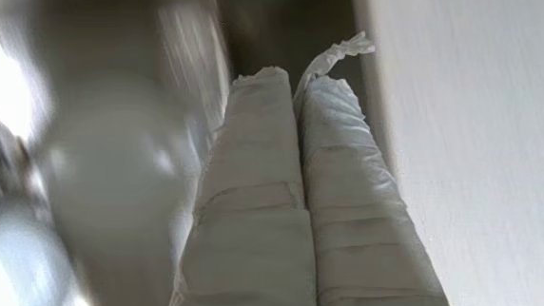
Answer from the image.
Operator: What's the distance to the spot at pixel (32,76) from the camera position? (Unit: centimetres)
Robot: 48.9 centimetres
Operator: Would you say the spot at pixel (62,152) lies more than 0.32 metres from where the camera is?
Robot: yep
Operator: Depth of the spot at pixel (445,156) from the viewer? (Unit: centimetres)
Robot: 37.0 centimetres
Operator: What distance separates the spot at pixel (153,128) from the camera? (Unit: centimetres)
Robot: 49.2 centimetres
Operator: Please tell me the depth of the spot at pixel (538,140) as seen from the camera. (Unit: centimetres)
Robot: 39.2 centimetres
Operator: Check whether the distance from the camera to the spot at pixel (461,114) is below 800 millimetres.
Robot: yep
